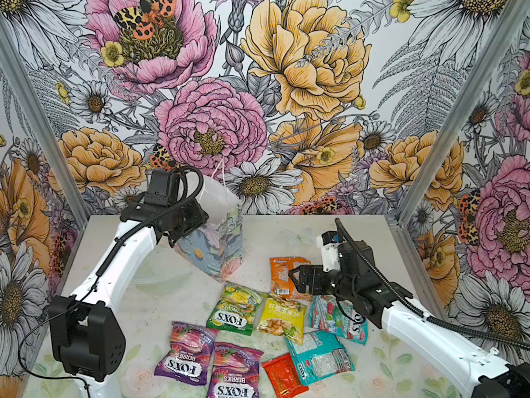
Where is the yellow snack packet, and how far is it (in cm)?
(281, 316), 94.3 cm
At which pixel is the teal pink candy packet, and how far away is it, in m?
(327, 313), 0.944 m
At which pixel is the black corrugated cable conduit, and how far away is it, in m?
(353, 244), 0.581 m
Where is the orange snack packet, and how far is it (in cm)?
(282, 285), 101.3 cm
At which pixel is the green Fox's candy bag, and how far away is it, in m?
(235, 312), 0.956 m
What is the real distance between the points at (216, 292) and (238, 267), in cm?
11.6
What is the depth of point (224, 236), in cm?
91.6
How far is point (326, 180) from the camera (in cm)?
115.7
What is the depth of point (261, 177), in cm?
114.9
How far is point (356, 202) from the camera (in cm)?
124.6
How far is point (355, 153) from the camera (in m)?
1.077
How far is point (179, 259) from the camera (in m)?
1.115
